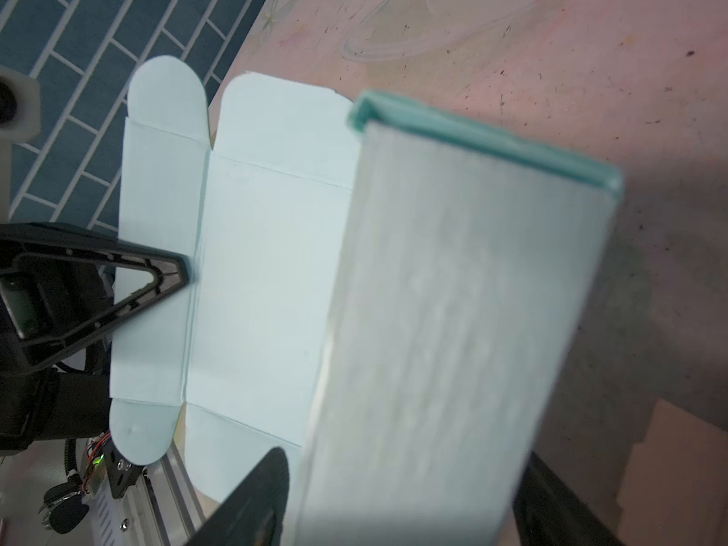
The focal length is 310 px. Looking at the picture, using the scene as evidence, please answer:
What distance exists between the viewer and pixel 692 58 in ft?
0.487

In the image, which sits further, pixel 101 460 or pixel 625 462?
pixel 101 460

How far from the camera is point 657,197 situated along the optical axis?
0.138 meters

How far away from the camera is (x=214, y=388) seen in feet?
0.625

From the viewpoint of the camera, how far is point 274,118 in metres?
0.159

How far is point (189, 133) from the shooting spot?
0.168 m

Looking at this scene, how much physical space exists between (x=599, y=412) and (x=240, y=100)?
0.217m

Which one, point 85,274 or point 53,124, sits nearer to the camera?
point 85,274

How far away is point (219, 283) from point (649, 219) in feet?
0.737

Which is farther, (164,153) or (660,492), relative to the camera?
(164,153)

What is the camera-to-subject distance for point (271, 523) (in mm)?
81

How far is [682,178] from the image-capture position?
0.135m

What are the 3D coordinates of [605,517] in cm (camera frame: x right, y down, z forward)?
(10.0, 9.4, 11.4)

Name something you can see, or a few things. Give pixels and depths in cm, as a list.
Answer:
- lid panel (270,265): 17.2 cm

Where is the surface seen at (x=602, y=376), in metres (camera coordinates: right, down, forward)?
(0.109, 0.044, 0.129)

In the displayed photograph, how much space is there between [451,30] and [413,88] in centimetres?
5.6

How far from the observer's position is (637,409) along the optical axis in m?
0.118

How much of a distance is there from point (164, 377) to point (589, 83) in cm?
30.3
